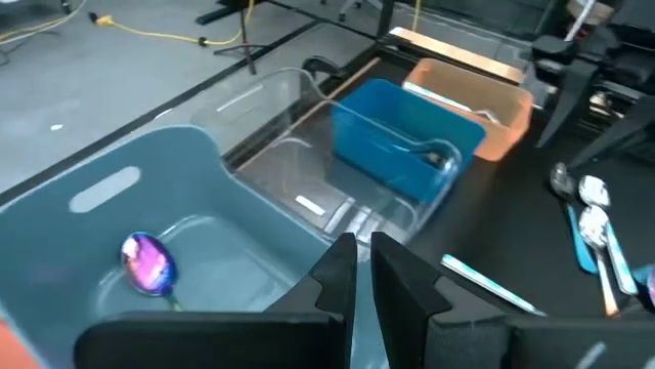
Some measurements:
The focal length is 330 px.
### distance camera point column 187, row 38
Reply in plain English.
In camera coordinates, point column 187, row 38 has a depth of 235.1 centimeters.

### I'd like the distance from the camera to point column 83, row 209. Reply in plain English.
The range from the camera to point column 83, row 209 is 27.9 centimeters.

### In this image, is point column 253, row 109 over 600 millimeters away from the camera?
No.

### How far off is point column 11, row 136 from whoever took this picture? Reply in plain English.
The camera sees point column 11, row 136 at a depth of 156.3 centimeters.

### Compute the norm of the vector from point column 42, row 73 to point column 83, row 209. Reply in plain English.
Going straight from point column 42, row 73 to point column 83, row 209 covers 230.7 centimeters.

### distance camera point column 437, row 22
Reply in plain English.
From where the picture was taken, point column 437, row 22 is about 287.9 centimeters away.

